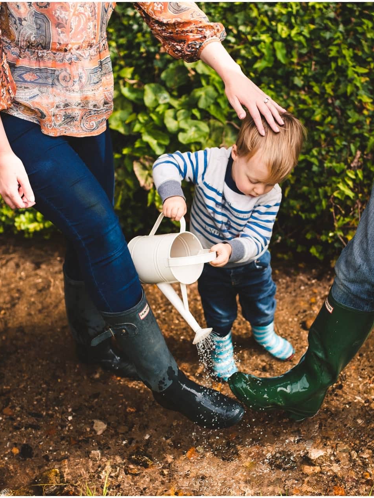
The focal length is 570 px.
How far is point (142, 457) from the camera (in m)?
2.051
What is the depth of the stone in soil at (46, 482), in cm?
196.4
